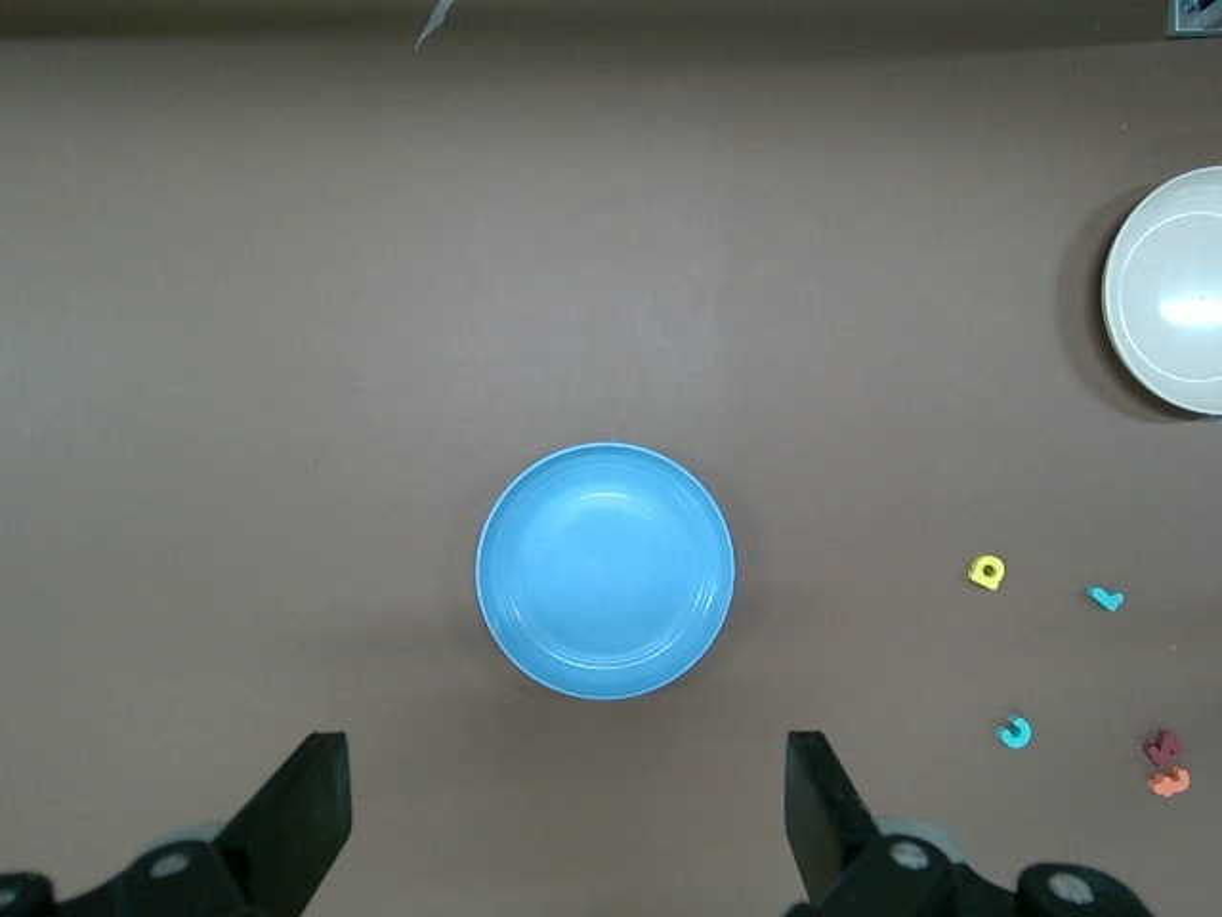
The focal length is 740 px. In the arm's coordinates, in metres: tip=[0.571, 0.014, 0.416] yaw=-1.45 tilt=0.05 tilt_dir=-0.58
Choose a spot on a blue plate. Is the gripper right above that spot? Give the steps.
Blue plate: pixel (604, 562)
Where the gripper would land: (587, 520)
Gap right in the image ≈ 0.012 m
Gap up in the image ≈ -0.033 m
Image right, in the arm's axes = (cos(yaw), sin(yaw)) = (cos(-1.45), sin(-1.45)) = (0.121, -0.993)
Image up, in the arm's axes = (-sin(yaw), cos(yaw)) = (0.993, 0.121)
Move = gap right × image right + gap up × image up = 0.012 × (0.121, -0.993) + (-0.033) × (0.993, 0.121) = (-0.031, -0.016) m
New position = tip + move = (0.571, 0.014) + (-0.031, -0.016) = (0.540, -0.002) m
Length of the move = √((-0.031)² + (-0.016)²) = 0.035 m
Lined up (within 0.02 m)? 0.035 ≥ 0.02, so no
